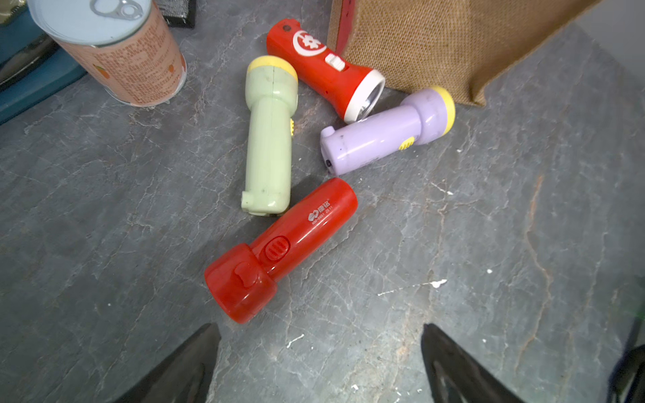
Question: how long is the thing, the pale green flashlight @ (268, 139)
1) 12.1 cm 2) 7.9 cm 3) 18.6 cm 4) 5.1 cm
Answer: 1

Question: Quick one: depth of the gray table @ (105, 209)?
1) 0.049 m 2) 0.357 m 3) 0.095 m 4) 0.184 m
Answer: 4

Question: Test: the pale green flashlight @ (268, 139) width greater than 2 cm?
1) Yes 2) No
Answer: 1

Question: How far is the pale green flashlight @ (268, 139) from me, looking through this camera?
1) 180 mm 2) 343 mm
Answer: 1

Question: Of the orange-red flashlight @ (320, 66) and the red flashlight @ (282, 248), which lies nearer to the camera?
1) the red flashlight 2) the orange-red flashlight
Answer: 1

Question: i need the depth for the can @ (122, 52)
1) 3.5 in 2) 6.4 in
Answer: 2

